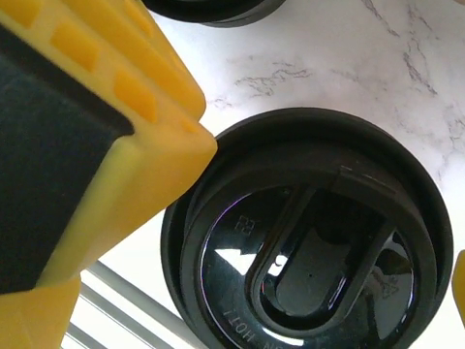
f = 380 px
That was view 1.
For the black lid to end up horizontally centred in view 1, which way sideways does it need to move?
Left

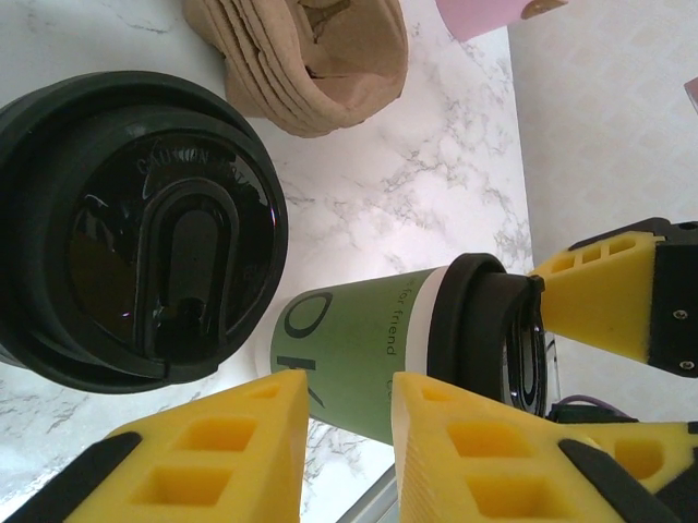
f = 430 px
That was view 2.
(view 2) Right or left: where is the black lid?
Left

